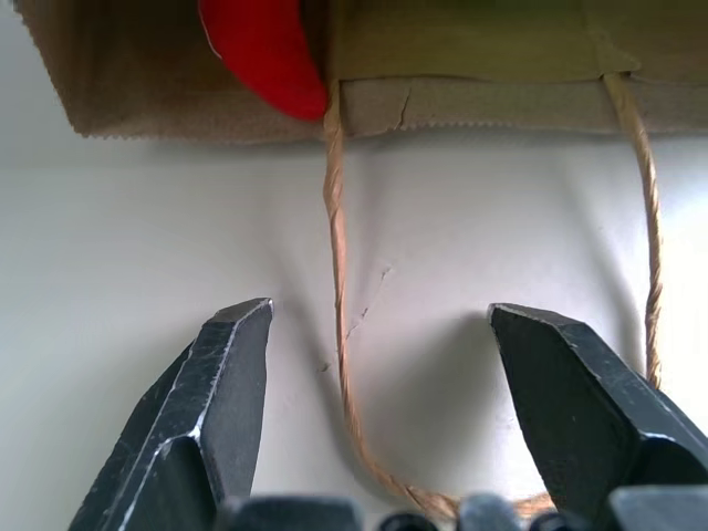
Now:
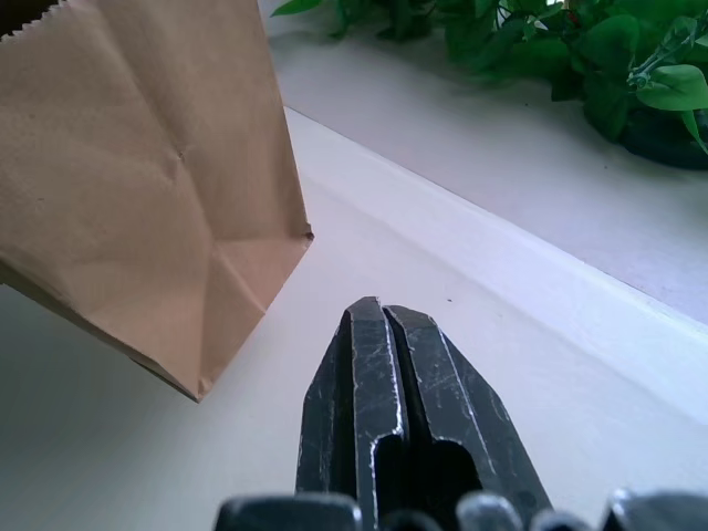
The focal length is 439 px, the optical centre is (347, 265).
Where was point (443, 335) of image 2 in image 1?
on the gripper
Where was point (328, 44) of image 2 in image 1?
out of view
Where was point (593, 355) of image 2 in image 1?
out of view
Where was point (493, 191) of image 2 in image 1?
out of view
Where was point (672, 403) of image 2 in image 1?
out of view
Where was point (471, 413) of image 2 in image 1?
on the gripper
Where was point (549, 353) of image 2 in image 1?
out of view
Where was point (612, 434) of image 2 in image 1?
out of view
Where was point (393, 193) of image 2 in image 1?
out of view
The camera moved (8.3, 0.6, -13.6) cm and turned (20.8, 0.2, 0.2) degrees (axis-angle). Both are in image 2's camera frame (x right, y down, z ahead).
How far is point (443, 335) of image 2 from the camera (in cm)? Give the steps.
In image 1: it moves with the camera, so can't triangulate
Depth by eye: about 7.5 cm
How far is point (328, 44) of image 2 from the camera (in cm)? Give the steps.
In image 1: out of view, so can't triangulate
Depth by eye: about 41.7 cm
